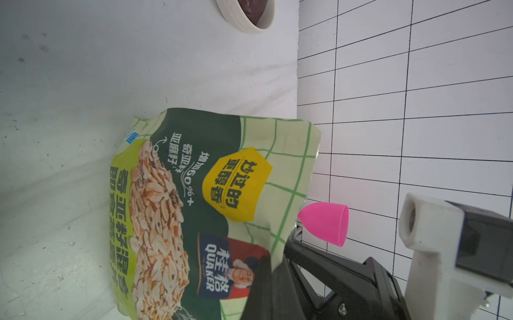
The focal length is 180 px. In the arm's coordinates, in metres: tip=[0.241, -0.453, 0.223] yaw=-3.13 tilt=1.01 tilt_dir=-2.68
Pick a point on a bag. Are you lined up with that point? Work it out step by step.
Bag: at (211, 176)
Spot straight below the gripper: (124, 198)
Gap right in the picture ≈ -0.008 m (measured parallel to the ground, though from here the point appears right of the landing spot)
Gap up in the picture ≈ 0.041 m
Picture right, in the arm's axes = (cos(yaw), sin(yaw)) = (cos(-3.13), sin(-3.13)) = (-1.000, -0.012)
Picture up, in the arm's axes = (-sin(yaw), cos(yaw)) = (0.012, -1.000)
Move = gap right × picture right + gap up × picture up = -0.008 × (-1.000, -0.012) + 0.041 × (0.012, -1.000) = (0.008, -0.041) m
Goal = tip + move = (0.241, -0.453) + (0.008, -0.041) = (0.249, -0.494) m
Distance to move = √(0.008² + (-0.041)²) = 0.042 m
Lined up (within 0.02 m)? 0.042 ≥ 0.02, so no
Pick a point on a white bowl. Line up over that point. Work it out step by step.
White bowl: at (234, 15)
Spot straight below the gripper: (124, 198)
Gap right in the picture ≈ 0.127 m
Gap up in the picture ≈ 0.232 m
Picture right, in the arm's axes = (cos(yaw), sin(yaw)) = (cos(-3.13), sin(-3.13)) = (-1.000, -0.012)
Picture up, in the arm's axes = (-sin(yaw), cos(yaw)) = (0.012, -1.000)
Move = gap right × picture right + gap up × picture up = 0.127 × (-1.000, -0.012) + 0.232 × (0.012, -1.000) = (-0.124, -0.234) m
Goal = tip + move = (0.241, -0.453) + (-0.124, -0.234) = (0.117, -0.687) m
Distance to move = √((-0.124)² + (-0.234)²) = 0.265 m
Lined up already (within 0.02 m)? 0.265 ≥ 0.02, so no
